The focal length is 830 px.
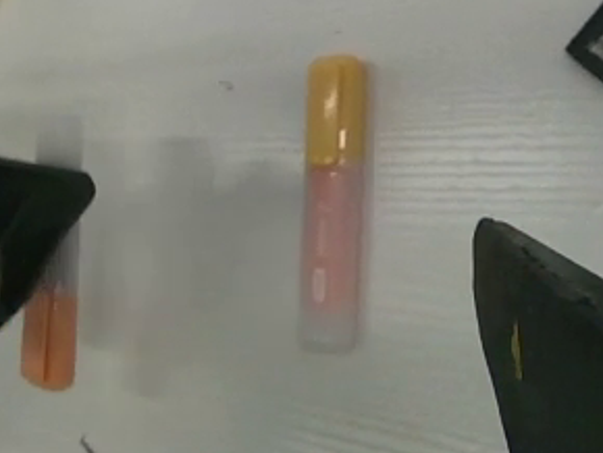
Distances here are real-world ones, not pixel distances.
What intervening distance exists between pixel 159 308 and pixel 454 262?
0.461 feet

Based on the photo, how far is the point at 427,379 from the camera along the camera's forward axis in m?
0.314

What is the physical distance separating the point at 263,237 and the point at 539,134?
121 millimetres

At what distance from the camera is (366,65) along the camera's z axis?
1.080 ft

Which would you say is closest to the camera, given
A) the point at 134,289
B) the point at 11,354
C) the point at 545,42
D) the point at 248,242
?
the point at 545,42

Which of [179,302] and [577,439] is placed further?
[179,302]

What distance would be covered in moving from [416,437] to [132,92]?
8.00 inches

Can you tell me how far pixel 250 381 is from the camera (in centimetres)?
35.1

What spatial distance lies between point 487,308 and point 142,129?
0.897ft

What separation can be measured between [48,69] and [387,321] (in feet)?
0.740

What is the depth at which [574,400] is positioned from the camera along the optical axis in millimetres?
105

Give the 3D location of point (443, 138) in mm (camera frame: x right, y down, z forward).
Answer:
(54, -34, 313)

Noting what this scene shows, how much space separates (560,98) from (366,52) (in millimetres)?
79

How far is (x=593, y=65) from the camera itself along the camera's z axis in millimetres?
275

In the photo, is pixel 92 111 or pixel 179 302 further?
pixel 92 111

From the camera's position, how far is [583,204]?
0.943 feet

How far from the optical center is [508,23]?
0.301 metres

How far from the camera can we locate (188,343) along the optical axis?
1.208 feet

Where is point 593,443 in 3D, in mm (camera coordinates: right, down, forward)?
(34, 25, 100)

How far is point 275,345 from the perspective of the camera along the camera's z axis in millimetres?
346

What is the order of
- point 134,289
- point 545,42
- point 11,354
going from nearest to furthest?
1. point 545,42
2. point 134,289
3. point 11,354

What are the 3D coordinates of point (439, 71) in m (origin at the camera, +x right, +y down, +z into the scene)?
(0.053, -0.060, 0.314)

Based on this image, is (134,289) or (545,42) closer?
(545,42)
